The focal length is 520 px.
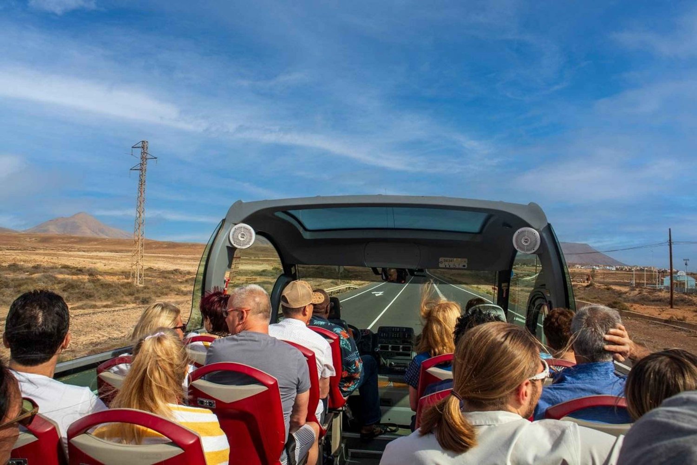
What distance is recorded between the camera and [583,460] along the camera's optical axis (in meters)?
1.57

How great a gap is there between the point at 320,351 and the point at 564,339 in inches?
67.4

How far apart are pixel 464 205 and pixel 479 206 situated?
5.2 inches

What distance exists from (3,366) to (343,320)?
199 inches

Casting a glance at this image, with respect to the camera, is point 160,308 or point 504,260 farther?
point 504,260

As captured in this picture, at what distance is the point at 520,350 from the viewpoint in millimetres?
1797

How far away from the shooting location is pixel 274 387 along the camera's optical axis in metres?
2.59

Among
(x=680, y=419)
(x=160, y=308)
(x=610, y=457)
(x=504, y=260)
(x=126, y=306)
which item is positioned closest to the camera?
(x=680, y=419)

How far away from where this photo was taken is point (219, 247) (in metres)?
4.66

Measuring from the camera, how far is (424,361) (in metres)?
3.12

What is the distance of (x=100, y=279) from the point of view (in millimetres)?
46969

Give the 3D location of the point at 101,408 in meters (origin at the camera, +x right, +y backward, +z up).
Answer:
(-1.16, -2.44, -0.83)

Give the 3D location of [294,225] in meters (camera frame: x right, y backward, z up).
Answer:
(-0.70, -6.73, 0.09)

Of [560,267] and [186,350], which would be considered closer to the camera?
[186,350]

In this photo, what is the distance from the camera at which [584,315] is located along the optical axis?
2.61 metres

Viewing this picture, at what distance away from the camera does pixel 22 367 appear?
2486 millimetres

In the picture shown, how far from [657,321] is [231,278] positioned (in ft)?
122

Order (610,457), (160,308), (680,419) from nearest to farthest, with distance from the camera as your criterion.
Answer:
(680,419)
(610,457)
(160,308)

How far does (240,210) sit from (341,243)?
101 inches

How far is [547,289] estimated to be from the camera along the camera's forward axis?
174 inches

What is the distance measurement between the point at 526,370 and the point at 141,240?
51.3 m

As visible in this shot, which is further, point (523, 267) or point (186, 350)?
point (523, 267)

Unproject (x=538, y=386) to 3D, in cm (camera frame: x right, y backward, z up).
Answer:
(68, -185, -55)
